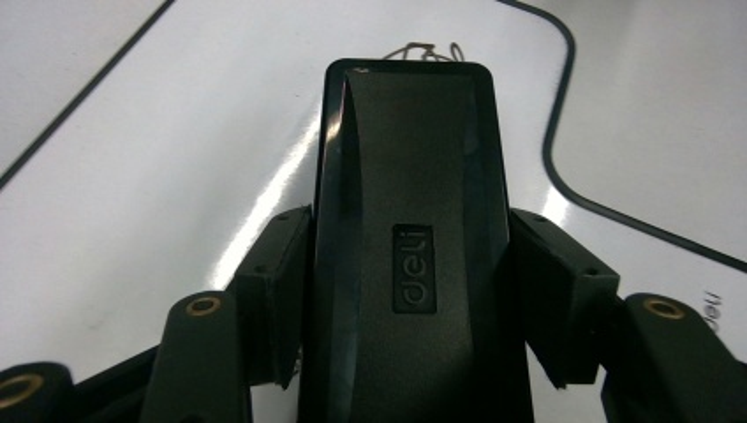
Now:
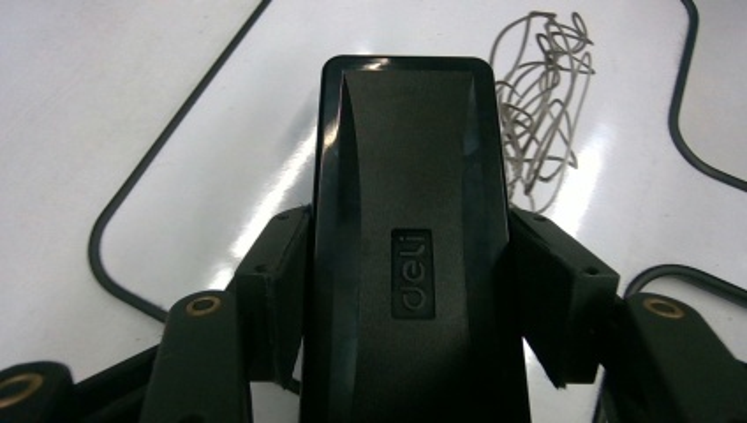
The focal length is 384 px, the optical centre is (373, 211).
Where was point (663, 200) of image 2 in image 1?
hidden
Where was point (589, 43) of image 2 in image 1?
hidden
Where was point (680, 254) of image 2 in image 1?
hidden
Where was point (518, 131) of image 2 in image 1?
hidden
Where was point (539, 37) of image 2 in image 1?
hidden
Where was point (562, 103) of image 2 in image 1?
hidden
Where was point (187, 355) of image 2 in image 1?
on the gripper
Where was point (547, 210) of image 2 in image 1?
hidden
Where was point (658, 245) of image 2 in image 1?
hidden
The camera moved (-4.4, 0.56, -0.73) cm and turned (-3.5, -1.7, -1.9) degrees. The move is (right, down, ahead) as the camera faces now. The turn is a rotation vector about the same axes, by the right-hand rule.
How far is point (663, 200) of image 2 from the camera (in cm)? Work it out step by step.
Match in image 1: hidden, so can't triangulate
Estimated depth ≈ 13.0 cm
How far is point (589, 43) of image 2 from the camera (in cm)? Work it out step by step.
Match in image 1: hidden, so can't triangulate
Estimated depth ≈ 15.1 cm
